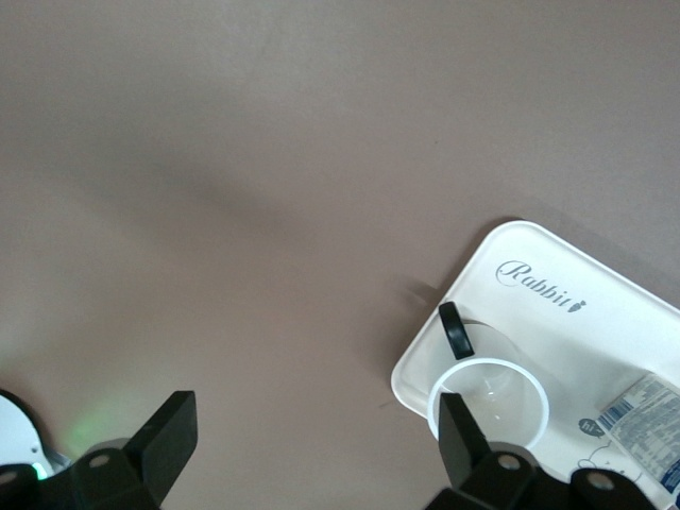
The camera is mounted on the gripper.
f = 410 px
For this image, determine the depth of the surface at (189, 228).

It's about 424 millimetres away.

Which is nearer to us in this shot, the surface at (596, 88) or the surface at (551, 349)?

The surface at (596, 88) is closer.

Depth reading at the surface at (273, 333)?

About 438 millimetres.

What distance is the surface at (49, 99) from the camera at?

Maybe 412 millimetres.

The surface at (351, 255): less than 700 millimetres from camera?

Yes

